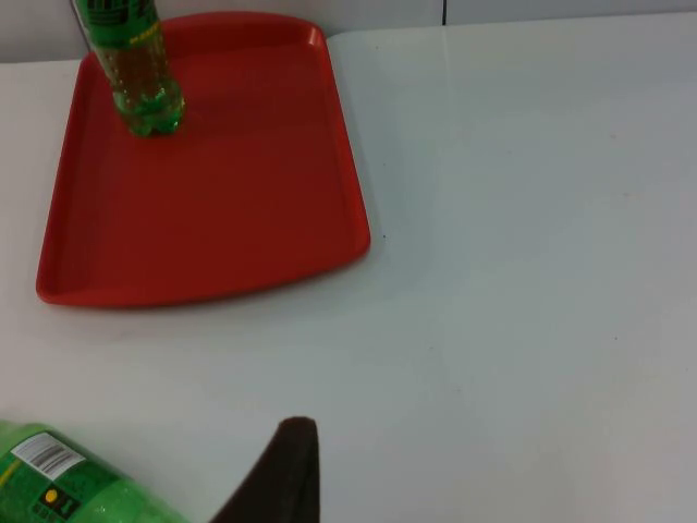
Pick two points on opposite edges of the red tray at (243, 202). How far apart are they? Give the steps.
Actual size ≈ 25.4 cm
Edges: (57, 179), (346, 134)
Size in pixels = √((346 - 57)² + (179 - 134)²) = 292 px
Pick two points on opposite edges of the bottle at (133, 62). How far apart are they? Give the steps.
Actual size ≈ 5.5 cm
Edges: (104, 72), (166, 53)
Size in pixels = √((166 - 104)² + (72 - 53)²) = 65 px
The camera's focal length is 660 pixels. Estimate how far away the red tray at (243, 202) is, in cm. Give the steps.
Distance = focal length · actual size / size in pixels = 660 · 25.4 / 292 = 57.4 cm
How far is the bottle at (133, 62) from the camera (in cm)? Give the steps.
Distance = focal length · actual size / size in pixels = 660 · 5.5 / 65 = 55.8 cm
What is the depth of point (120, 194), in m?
0.578
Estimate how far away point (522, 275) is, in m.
0.493
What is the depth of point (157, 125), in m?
0.617
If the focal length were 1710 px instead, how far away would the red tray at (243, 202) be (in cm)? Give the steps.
Distance = focal length · actual size / size in pixels = 1710 · 25.4 / 292 = 148.7 cm
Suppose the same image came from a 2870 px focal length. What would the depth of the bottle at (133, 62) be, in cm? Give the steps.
Distance = focal length · actual size / size in pixels = 2870 · 5.5 / 65 = 242.8 cm
